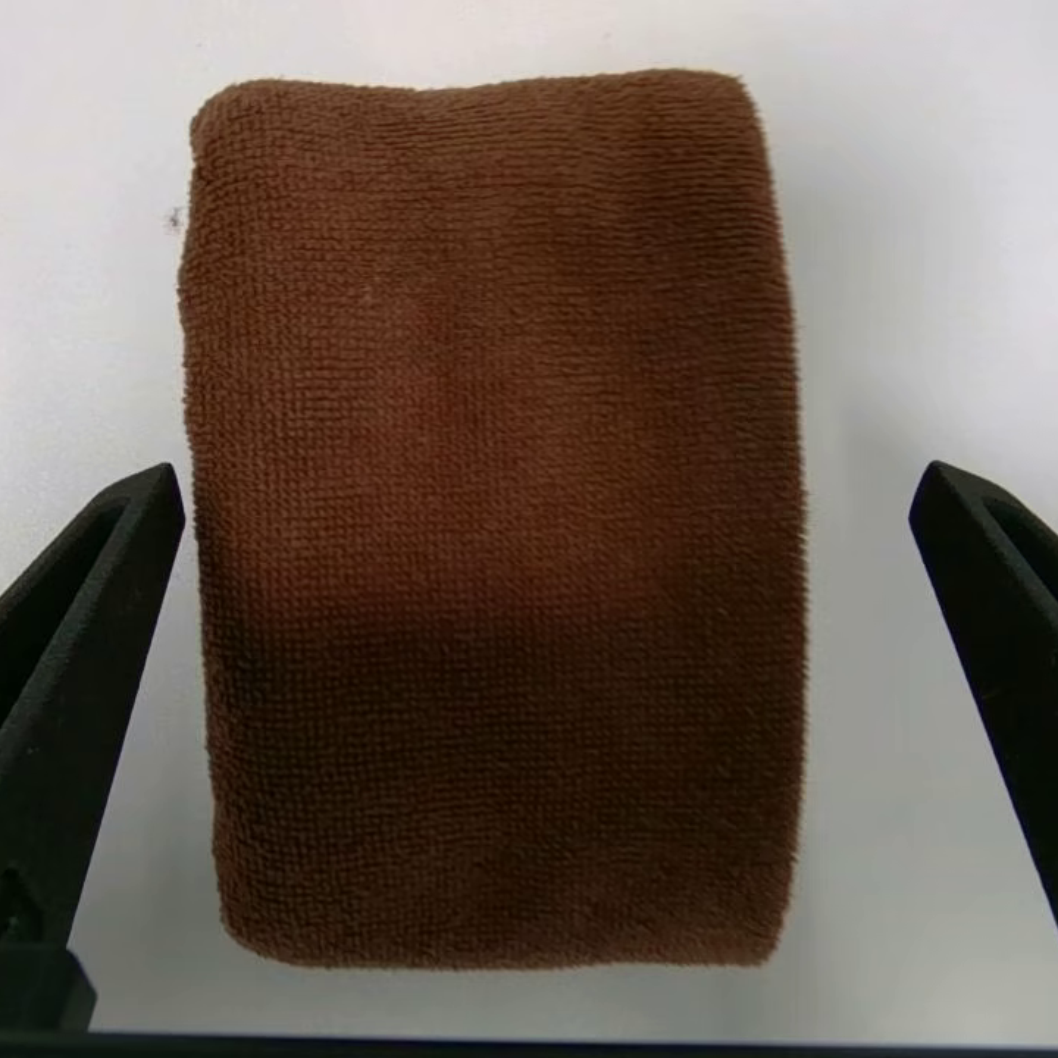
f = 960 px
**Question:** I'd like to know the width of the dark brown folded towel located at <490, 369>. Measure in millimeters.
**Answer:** Looks like 80 mm.

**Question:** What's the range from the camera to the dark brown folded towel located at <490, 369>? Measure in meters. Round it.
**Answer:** I'd estimate 0.13 m.

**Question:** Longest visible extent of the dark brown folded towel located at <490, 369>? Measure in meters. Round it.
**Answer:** I'd put the dark brown folded towel located at <490, 369> at 0.12 m.

